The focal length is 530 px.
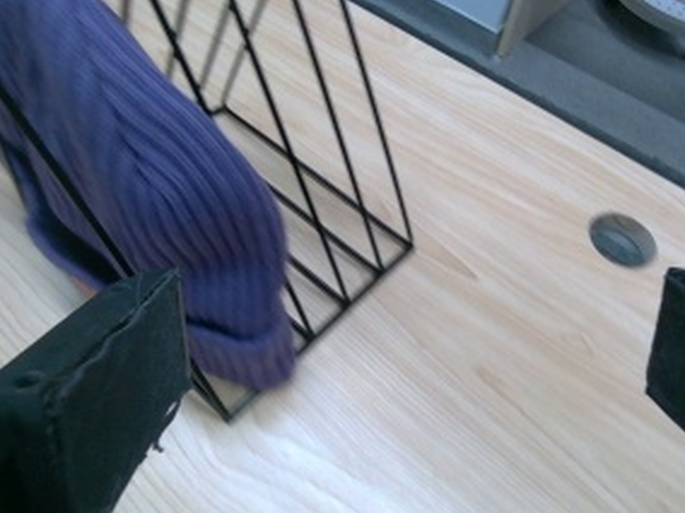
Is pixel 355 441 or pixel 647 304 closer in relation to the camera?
pixel 355 441

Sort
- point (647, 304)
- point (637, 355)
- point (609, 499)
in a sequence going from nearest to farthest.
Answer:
point (609, 499)
point (637, 355)
point (647, 304)

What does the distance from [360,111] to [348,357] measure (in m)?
0.211

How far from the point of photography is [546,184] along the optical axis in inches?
15.34

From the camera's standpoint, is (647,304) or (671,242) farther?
(671,242)

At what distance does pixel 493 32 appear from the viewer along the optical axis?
4.653ft

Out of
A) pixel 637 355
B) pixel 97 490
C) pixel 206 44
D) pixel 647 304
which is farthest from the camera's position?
pixel 206 44

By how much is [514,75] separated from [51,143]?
55.42 inches

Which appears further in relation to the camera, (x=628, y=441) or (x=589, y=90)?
(x=589, y=90)

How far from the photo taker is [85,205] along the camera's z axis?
0.680 ft

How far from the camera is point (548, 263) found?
348 millimetres

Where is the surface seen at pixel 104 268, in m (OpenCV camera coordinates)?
(-0.118, 0.006, 0.268)

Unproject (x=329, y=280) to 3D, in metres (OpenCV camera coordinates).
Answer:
(-0.008, 0.015, 0.330)

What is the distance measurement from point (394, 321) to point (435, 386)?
46mm

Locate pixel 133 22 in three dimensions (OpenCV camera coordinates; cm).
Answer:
(-18.2, -20.5, 46.6)

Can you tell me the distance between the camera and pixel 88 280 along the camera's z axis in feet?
0.885

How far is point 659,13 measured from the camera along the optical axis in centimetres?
147.1

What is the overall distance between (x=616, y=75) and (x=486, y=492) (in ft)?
4.949

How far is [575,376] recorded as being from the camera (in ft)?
0.994

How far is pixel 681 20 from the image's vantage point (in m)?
1.451

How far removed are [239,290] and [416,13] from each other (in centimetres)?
152.9

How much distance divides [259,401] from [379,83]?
286 millimetres

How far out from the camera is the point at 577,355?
0.311m
